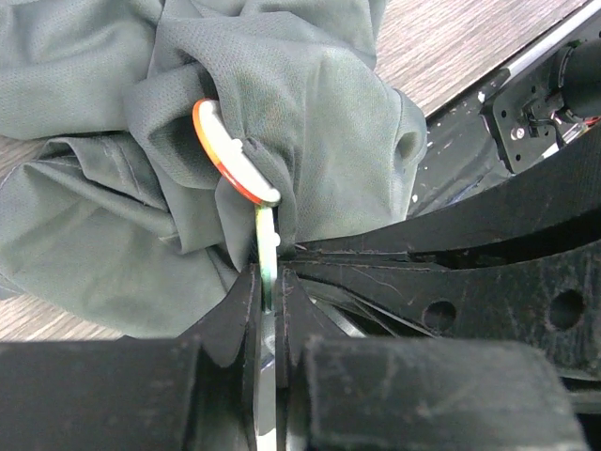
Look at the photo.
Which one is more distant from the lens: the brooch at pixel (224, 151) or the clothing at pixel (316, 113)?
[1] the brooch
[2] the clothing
[2]
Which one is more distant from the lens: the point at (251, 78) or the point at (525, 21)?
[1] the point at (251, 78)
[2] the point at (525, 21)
[2]
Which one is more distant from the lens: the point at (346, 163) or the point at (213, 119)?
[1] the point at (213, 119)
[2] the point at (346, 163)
[2]
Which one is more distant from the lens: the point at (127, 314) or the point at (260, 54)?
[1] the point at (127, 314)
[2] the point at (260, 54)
[1]
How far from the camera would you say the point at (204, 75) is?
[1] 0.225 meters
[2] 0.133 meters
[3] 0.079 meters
[2]
